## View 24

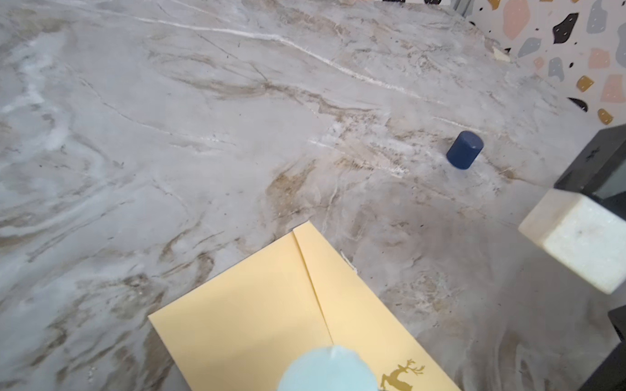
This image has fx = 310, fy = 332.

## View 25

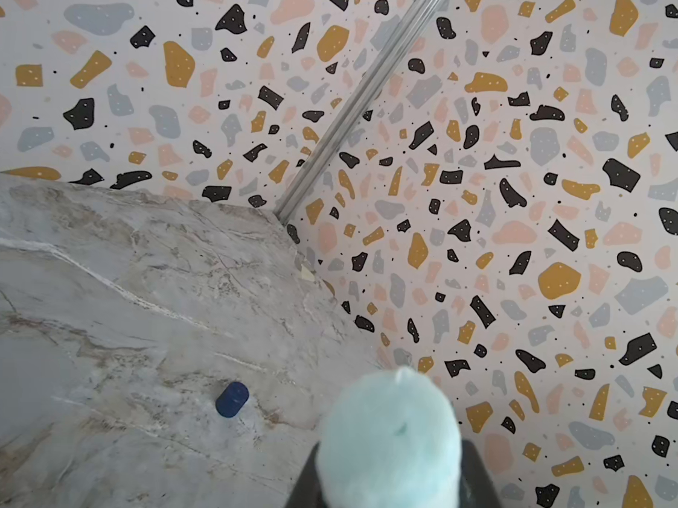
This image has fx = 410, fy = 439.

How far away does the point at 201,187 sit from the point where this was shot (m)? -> 0.744 metres
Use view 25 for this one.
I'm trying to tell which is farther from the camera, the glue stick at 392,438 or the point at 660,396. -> the point at 660,396
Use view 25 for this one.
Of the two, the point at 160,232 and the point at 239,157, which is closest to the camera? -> the point at 160,232
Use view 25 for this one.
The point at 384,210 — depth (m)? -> 0.792 metres
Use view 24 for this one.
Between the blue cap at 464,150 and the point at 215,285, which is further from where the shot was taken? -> the blue cap at 464,150
